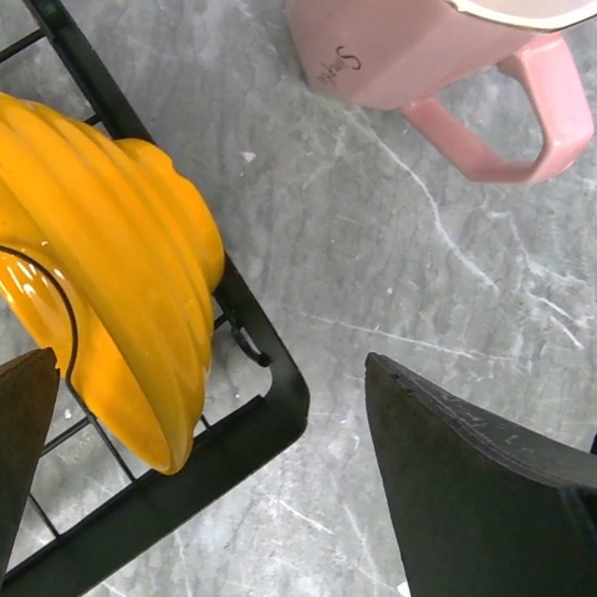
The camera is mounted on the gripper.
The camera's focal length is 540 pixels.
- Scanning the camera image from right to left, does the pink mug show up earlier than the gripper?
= yes
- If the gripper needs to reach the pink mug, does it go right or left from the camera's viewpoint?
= right
